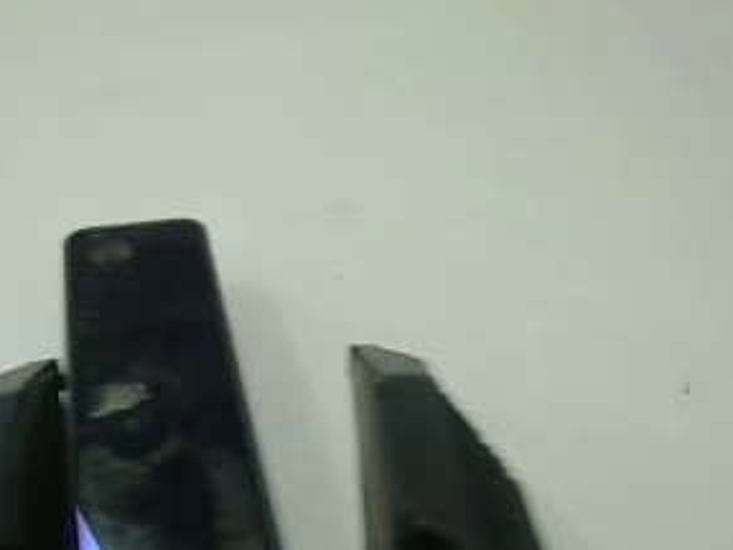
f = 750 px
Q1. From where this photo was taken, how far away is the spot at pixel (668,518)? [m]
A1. 0.116

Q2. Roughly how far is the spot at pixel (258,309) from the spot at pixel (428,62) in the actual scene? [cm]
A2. 10.8

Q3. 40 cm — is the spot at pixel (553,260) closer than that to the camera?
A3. yes

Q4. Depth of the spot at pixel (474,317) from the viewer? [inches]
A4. 5.8

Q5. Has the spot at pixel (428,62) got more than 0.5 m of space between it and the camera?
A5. no

